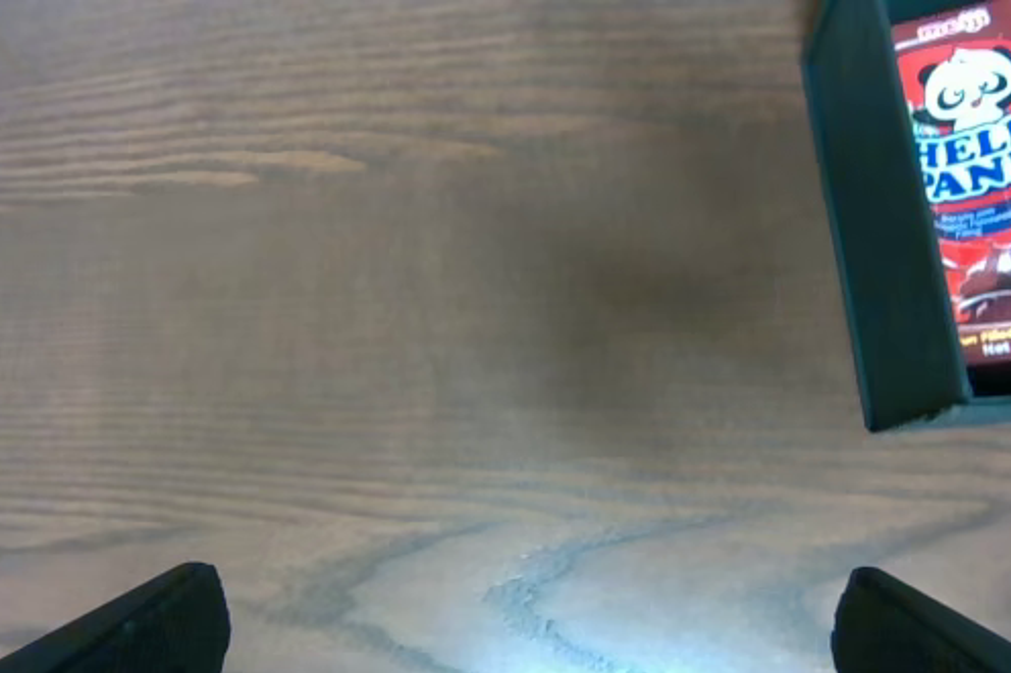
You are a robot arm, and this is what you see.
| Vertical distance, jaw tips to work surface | 20.0 centimeters |
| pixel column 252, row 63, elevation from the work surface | 0.0 centimeters |
